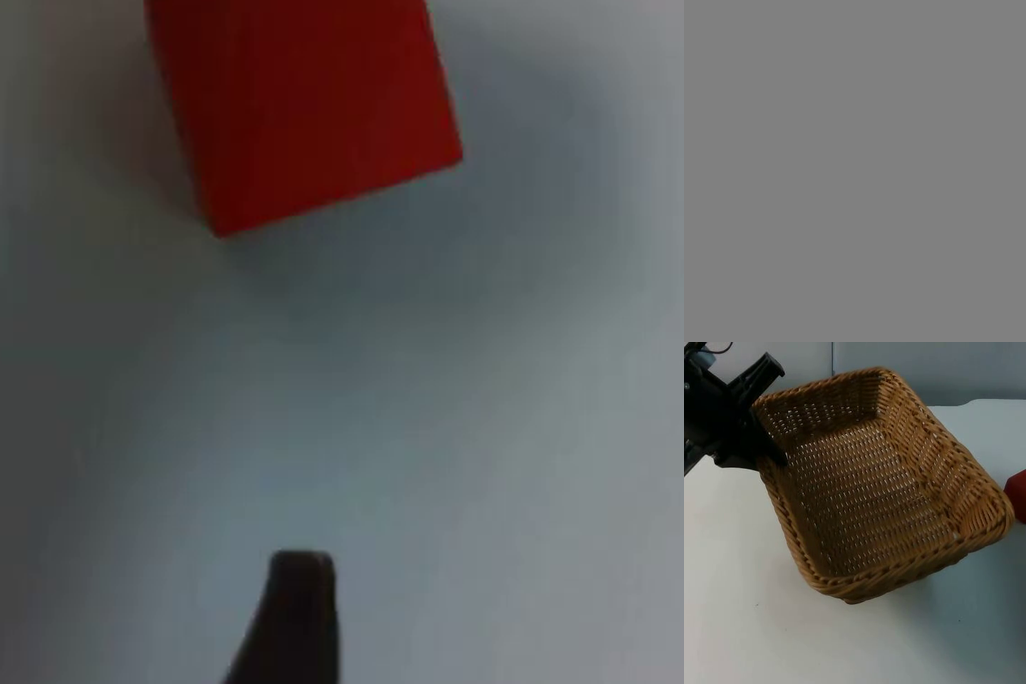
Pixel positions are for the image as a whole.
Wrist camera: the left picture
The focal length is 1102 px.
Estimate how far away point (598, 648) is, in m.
0.28
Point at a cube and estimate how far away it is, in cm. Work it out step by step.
Position in the image: (305, 69)
Edge pixels: (173, 109), (433, 34)
Size in pixels = √((433 - 173)² + (109 - 34)²) = 271 px
True size ≈ 5.1 cm
Depth = focal length × true size / size in pixels = 1102 × 5.1 / 271 = 20.7 cm
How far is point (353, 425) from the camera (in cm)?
26.7
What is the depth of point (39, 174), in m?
0.26
